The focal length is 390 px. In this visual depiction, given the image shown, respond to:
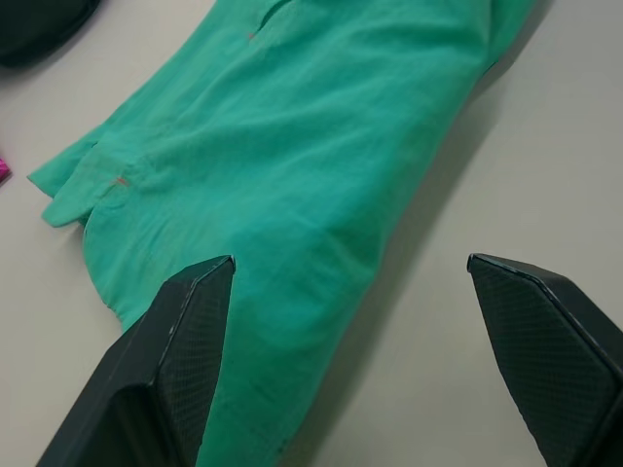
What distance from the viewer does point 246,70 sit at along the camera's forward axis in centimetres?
18.3

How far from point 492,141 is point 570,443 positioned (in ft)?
0.414

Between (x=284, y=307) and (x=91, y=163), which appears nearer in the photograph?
(x=284, y=307)

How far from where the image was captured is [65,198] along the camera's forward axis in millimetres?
226

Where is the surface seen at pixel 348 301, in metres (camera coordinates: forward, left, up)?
(0.118, -0.012, -0.021)

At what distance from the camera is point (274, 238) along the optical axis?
120 millimetres

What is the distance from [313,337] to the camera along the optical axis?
0.369ft

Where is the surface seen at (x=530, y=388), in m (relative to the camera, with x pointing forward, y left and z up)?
(0.076, -0.045, -0.032)

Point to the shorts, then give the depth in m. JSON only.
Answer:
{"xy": [291, 146], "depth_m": 0.149}

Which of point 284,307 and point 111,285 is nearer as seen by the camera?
point 284,307

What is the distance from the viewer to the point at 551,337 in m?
0.070

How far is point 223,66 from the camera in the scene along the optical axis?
8.18 inches

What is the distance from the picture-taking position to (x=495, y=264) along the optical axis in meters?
0.090

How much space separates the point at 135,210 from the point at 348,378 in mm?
129

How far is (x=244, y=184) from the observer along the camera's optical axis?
0.154m

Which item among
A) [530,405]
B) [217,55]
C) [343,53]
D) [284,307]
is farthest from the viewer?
[217,55]

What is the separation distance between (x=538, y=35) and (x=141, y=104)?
22.2 centimetres
